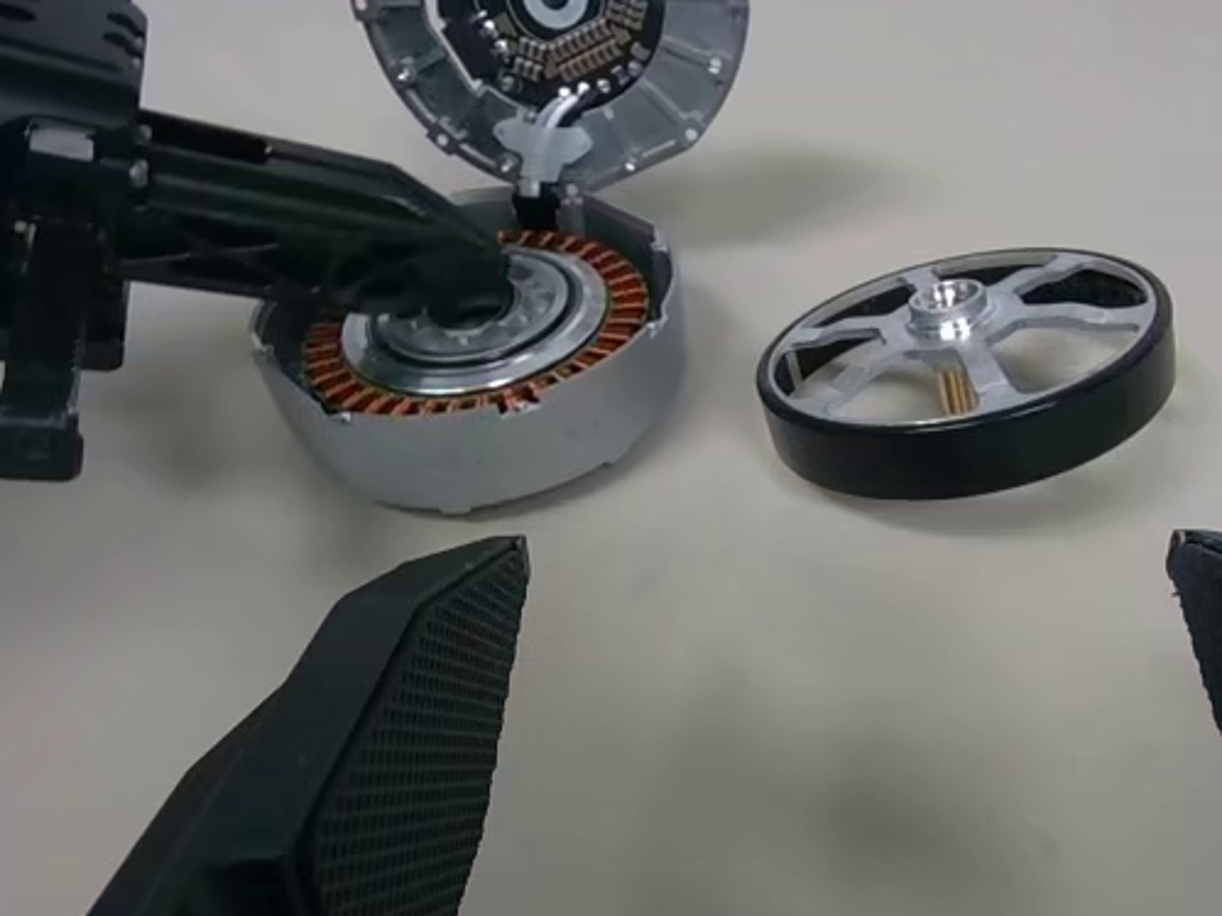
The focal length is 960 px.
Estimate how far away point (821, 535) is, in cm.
18.5
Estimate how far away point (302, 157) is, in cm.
18.4
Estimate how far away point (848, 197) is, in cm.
27.8
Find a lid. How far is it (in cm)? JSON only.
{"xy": [552, 20], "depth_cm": 22.2}
